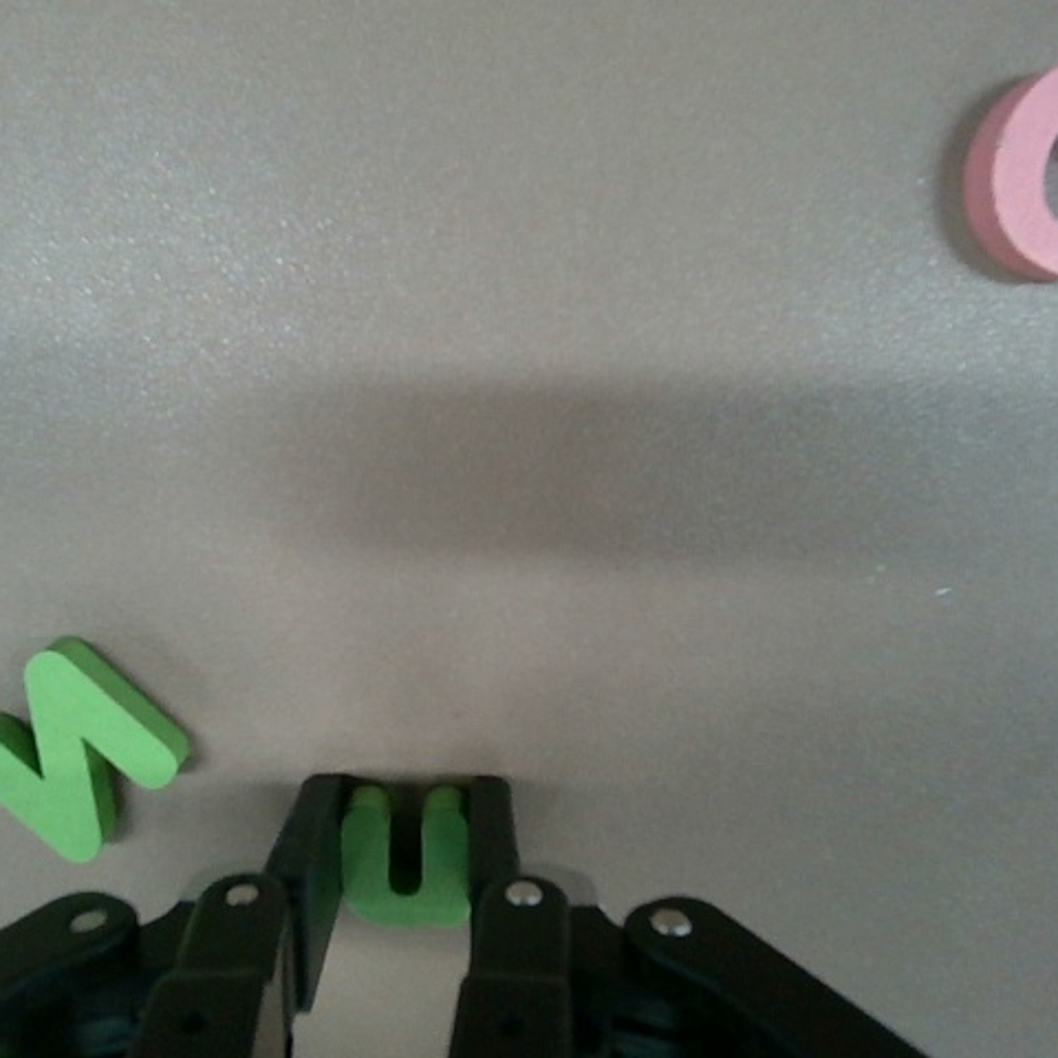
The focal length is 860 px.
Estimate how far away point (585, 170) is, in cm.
13.7
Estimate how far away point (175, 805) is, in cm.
15.9
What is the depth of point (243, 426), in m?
0.145
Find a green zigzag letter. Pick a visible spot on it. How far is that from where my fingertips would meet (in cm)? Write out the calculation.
Where the fingertips would meet: at (403, 861), depth ≈ 16.4 cm
Green zigzag letter: at (45, 772), depth ≈ 14.9 cm
Forward = object depth - fingertip depth = 14.9 - 16.4 = -1.5 cm
Right of the fingertips ≈ -6.2 cm
Down from the fingertips ≈ -2.1 cm
Distance = √(forward² + right² + down²) = √((-1.5)² + (-6.2)² + (-2.1)²) = 6.7 cm
